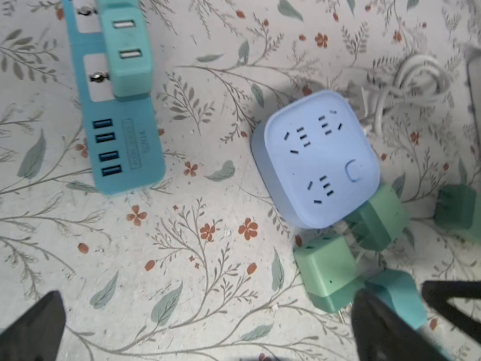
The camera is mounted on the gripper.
If someone subtracted the length of the green cube plug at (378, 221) from the length of the blue square socket block at (315, 158) and got a positive number, did they make an error?
=> no
Would the blue square socket block at (315, 158) take up more room on the table than the green cube plug?
=> yes
Compared with the blue square socket block at (315, 158), which side edge of the frame is the teal power strip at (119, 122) closer to, left or right?
=> left
Moving your eyes upward from the bottom of the picture, which do you hit first: the blue square socket block at (315, 158) or the green cube plug?
=> the green cube plug
Which side of the teal power strip, left or right in the camera view, faces away from the green cube plug?
=> left
Would the left arm have the shorter reach to the green cube plug, if arms stood at the photo's left and right edges?
=> no
